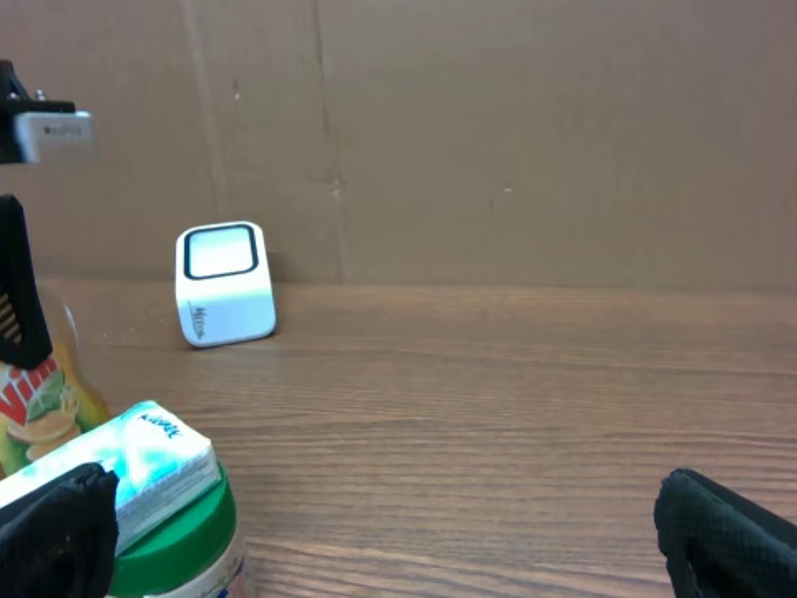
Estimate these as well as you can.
the container @ column 19, row 412 sideways distance from gripper = left: 18.0 centimeters
the container @ column 19, row 412 depth along approach from the jaw tips = 13.3 centimeters
